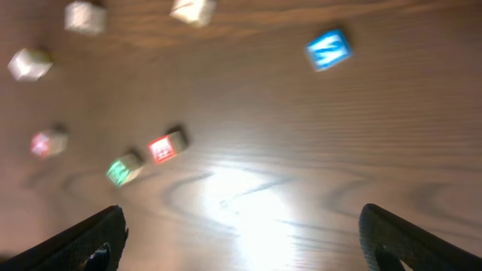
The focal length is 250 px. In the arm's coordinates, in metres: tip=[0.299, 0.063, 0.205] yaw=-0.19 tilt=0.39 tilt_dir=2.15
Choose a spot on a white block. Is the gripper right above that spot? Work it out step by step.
White block: at (31, 63)
Spot straight below the gripper: (289, 137)
Gap right in the picture ≈ -0.386 m
Gap up in the picture ≈ 0.100 m
Picture right, in the arm's axes = (cos(yaw), sin(yaw)) = (cos(-0.19), sin(-0.19)) = (0.982, -0.189)
Picture up, in the arm's axes = (-sin(yaw), cos(yaw)) = (0.189, 0.982)
Move = gap right × picture right + gap up × picture up = -0.386 × (0.982, -0.189) + 0.100 × (0.189, 0.982) = (-0.360, 0.171) m
Goal = tip + move = (0.299, 0.063) + (-0.360, 0.171) = (-0.061, 0.234) m
Distance to move = √((-0.360)² + 0.171²) = 0.399 m
Lined up (within 0.02 m)? 0.399 ≥ 0.02, so no
